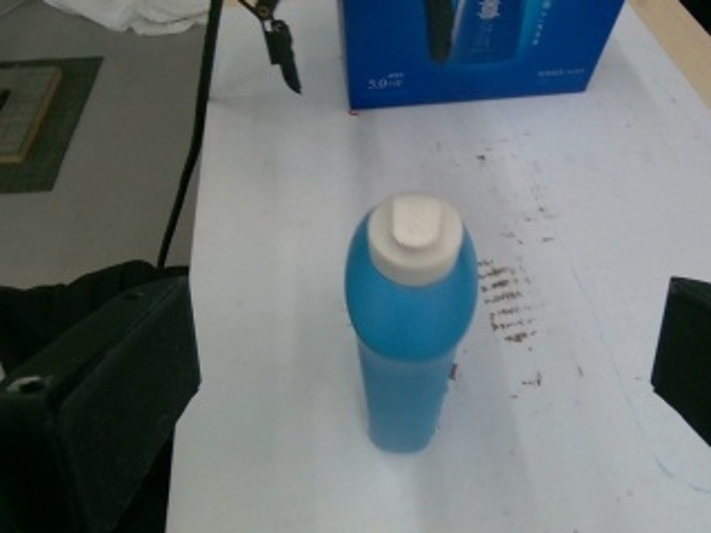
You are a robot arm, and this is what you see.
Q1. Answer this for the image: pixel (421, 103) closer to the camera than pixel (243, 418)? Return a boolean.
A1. False

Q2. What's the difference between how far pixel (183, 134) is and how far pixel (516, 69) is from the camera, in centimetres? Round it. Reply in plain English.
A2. Along the optical axis, pixel (183, 134) is offset behind pixel (516, 69) by 101cm.

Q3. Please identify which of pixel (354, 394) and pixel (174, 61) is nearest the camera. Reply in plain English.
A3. Between pixel (354, 394) and pixel (174, 61), the lens is nearest to pixel (354, 394).

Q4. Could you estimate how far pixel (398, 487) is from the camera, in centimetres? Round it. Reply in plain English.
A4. The camera is separated from pixel (398, 487) by 29cm.

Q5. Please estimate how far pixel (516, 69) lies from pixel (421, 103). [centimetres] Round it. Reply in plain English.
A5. Going straight from pixel (516, 69) to pixel (421, 103) covers 10cm.

